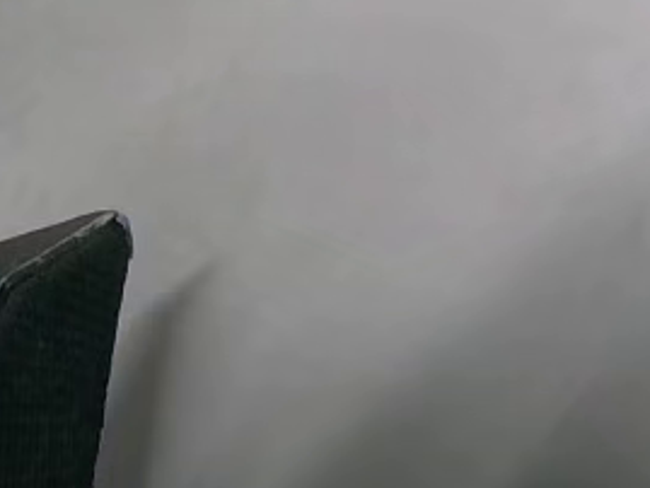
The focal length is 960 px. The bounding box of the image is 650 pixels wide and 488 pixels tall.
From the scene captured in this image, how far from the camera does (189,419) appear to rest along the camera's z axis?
4.60 inches

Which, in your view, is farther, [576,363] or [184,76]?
[184,76]

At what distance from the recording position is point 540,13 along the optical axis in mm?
167

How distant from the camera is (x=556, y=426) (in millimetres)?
112

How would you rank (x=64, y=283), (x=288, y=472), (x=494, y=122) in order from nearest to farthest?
(x=64, y=283), (x=288, y=472), (x=494, y=122)

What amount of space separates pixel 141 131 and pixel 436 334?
61mm

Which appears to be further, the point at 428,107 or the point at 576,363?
the point at 428,107

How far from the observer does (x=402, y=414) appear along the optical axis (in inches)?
4.53

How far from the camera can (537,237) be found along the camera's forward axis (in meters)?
0.131

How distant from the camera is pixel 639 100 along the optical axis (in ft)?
0.489

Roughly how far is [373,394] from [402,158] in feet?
0.136

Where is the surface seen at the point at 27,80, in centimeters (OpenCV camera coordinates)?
(-5.1, -2.8, 16.4)

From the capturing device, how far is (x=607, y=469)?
0.108 meters

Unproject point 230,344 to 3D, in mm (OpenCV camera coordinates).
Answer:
(-12, 13, 124)

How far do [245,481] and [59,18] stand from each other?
10.2cm

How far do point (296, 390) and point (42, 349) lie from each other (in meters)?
0.045

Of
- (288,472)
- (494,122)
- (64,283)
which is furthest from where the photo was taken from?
(494,122)

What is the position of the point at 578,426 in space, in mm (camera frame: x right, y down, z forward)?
(30, 21, 112)

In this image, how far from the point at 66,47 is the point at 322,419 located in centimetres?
9.0

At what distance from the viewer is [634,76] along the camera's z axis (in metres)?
0.153

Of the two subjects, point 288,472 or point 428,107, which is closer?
point 288,472

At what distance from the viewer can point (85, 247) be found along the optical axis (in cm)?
9.2

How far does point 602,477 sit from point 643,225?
0.130 ft
